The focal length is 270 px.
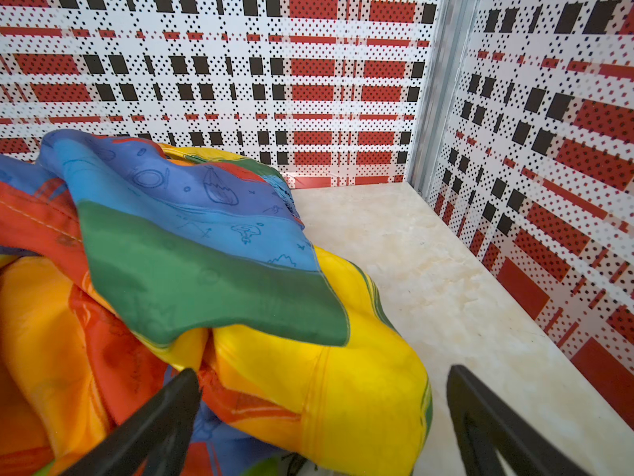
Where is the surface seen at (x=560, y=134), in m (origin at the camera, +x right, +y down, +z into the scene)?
(0.249, -0.099, 0.261)

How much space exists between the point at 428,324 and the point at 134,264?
236mm

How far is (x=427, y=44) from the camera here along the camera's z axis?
0.400 m

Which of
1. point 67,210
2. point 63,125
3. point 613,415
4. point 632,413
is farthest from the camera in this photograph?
point 63,125

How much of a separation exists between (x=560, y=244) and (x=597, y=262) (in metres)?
0.036

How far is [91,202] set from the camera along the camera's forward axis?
0.111m

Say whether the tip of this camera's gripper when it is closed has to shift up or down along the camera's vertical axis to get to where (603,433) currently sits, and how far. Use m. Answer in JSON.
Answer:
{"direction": "down", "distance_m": 0.079}

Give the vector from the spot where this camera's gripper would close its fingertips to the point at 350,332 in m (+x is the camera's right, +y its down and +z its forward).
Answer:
(0.012, -0.012, 0.015)

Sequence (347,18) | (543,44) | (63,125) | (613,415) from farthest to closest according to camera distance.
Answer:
(63,125) > (347,18) > (543,44) > (613,415)

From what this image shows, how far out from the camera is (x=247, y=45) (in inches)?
15.04

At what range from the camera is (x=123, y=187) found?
0.126 meters

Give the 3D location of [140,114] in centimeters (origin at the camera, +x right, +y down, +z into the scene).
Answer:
(-27.3, -18.0, 41.8)

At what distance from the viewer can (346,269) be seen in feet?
0.469

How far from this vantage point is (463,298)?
272 millimetres

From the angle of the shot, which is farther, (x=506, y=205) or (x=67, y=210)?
(x=506, y=205)

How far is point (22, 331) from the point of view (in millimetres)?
126

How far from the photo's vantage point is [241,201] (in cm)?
17.6

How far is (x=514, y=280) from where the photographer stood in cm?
33.2

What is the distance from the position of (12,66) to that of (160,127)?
0.573 ft

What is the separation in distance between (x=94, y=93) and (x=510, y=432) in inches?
21.67

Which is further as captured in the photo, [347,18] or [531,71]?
[347,18]

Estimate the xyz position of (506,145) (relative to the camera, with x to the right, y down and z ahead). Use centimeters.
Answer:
(24.0, -10.9, 32.6)

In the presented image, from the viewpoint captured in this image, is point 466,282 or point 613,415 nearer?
point 613,415

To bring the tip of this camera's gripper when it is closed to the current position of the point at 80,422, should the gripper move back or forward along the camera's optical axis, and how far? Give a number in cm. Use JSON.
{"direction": "forward", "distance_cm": 3.3}

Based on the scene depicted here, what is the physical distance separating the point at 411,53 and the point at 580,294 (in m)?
0.373

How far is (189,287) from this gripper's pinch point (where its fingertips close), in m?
0.058

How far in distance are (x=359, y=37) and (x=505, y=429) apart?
45.8 cm
